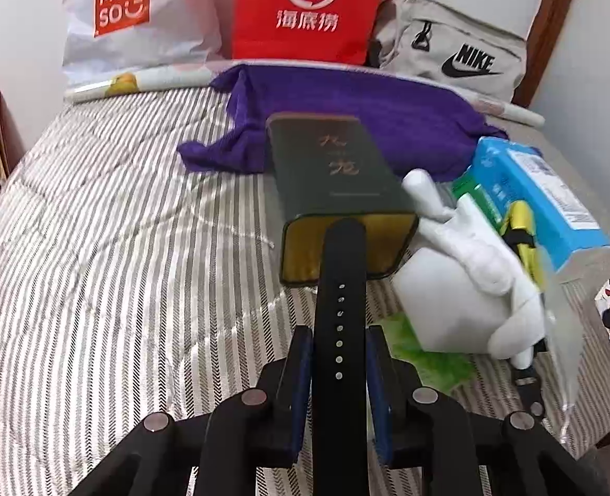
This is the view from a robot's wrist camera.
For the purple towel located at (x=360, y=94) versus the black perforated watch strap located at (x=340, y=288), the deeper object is the purple towel.
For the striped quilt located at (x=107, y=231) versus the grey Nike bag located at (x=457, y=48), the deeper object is the grey Nike bag.
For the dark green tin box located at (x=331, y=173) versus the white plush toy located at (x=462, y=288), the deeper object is the dark green tin box.
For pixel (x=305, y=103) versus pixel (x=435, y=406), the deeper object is pixel (x=305, y=103).
